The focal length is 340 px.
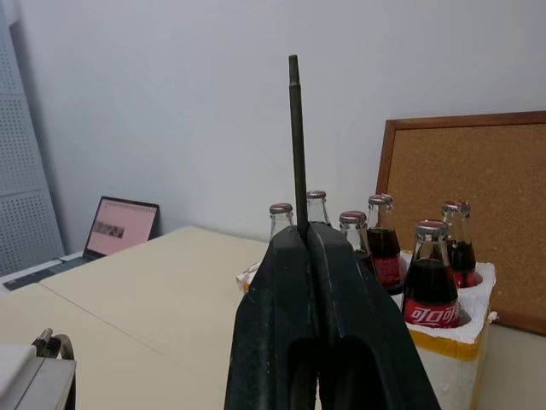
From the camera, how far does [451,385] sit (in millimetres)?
278

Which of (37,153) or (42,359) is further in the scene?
(37,153)

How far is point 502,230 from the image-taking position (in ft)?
1.52

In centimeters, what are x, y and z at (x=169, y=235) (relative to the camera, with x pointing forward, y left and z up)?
(88.9, 26.3, -7.9)

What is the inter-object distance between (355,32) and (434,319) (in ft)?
1.64

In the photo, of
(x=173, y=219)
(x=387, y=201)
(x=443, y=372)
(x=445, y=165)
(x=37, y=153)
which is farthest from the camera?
(x=37, y=153)

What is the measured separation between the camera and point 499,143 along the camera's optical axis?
1.583ft

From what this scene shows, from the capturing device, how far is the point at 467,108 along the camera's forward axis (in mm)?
529

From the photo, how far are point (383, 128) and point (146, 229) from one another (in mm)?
739

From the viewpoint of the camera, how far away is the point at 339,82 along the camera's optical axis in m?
0.63

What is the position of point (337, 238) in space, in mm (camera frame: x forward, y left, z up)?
(80, -16, -8)

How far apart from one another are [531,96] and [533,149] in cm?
8.4

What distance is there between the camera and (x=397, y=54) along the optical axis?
563 millimetres

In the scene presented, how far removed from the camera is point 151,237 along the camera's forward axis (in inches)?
39.91

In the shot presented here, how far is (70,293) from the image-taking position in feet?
1.97

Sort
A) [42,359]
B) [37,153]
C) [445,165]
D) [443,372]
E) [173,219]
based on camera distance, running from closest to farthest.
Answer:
[42,359], [443,372], [445,165], [173,219], [37,153]

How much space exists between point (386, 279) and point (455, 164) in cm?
24.1

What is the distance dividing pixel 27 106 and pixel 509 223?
5.218 feet

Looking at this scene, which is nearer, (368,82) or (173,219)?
(368,82)

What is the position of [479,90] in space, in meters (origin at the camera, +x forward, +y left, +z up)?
(0.515, -0.327, 0.177)

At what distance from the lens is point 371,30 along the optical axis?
1.886 feet
